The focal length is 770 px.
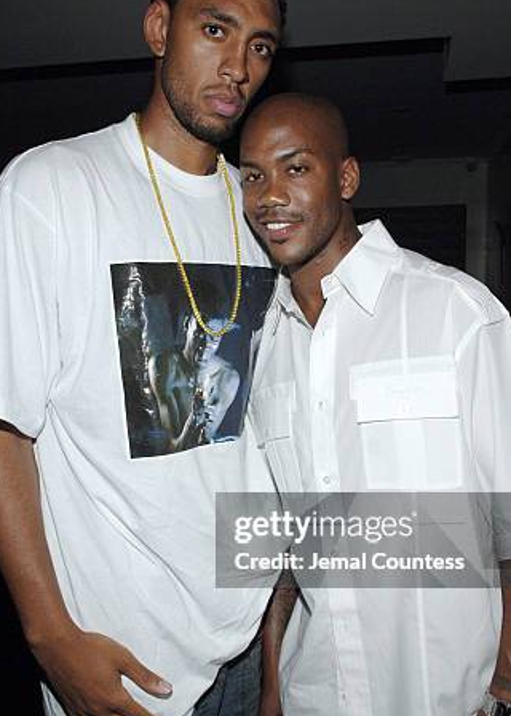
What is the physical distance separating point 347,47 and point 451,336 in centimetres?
545

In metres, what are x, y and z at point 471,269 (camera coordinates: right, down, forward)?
(3.51, -1.43, 12.53)

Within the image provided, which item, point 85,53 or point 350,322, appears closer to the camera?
point 350,322

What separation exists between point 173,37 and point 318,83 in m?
6.17

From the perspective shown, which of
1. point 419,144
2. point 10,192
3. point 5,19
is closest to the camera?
point 10,192

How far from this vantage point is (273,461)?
1319 millimetres

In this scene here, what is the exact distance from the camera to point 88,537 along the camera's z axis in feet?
3.76

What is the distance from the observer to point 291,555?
4.37 ft

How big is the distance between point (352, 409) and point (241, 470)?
215mm

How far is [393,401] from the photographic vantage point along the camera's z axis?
118 centimetres

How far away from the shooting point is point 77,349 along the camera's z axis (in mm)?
1144

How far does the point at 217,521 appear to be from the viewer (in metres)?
1.21

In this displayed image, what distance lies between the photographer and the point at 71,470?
1.15 metres

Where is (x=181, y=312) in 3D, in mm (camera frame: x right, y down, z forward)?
(-118, -72, 1233)

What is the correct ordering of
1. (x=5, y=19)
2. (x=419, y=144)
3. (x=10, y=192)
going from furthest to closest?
(x=419, y=144) > (x=5, y=19) > (x=10, y=192)

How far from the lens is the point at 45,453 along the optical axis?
1.16 m

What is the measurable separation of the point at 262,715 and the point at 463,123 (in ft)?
28.9

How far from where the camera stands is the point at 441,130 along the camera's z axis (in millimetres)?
9499

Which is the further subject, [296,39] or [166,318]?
[296,39]

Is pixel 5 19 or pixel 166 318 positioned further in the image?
pixel 5 19

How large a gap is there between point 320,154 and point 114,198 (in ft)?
1.21

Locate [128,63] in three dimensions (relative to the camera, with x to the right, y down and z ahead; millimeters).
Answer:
(-1022, -2372, 6312)

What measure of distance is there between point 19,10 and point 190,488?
394cm
